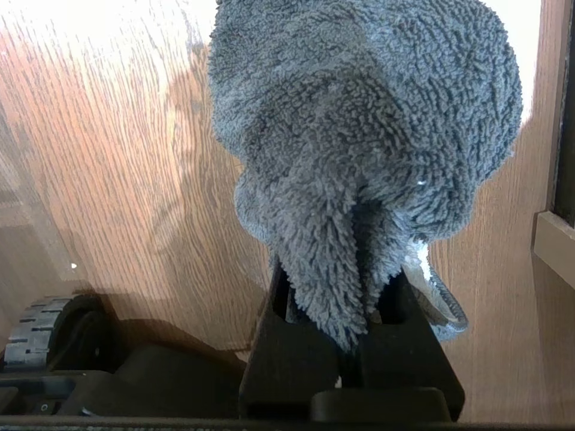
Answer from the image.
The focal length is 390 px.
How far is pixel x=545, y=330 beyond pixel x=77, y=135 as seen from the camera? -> Depth difference is 8.7 cm.
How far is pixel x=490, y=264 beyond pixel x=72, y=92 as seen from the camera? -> Depth difference is 8.0 cm.
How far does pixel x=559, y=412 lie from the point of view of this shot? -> It's roughly 60.9 cm from the lens.
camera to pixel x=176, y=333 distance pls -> Its depth is about 57.5 cm.
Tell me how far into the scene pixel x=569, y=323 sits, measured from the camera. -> Close to 54.5 cm.
